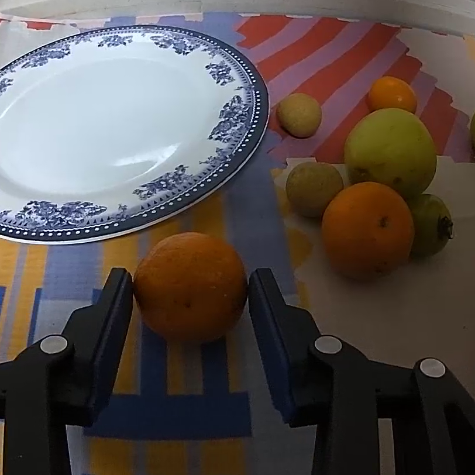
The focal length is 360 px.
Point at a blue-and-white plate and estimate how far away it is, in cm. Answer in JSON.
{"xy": [101, 133], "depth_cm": 21.2}
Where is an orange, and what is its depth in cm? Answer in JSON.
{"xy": [189, 284], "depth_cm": 10.8}
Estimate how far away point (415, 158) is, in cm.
14.2
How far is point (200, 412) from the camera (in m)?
0.11
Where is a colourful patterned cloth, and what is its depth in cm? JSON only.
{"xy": [189, 460], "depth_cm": 10.0}
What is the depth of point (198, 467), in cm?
9.8
